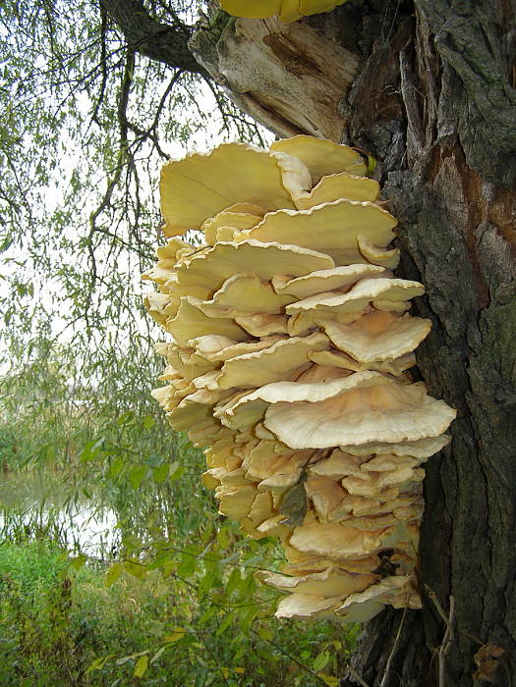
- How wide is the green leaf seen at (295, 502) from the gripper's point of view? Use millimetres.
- 31mm
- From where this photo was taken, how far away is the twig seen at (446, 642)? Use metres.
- 0.886m
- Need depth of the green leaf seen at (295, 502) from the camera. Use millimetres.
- 870mm
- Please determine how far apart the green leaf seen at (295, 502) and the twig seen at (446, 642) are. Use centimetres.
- 25.3cm
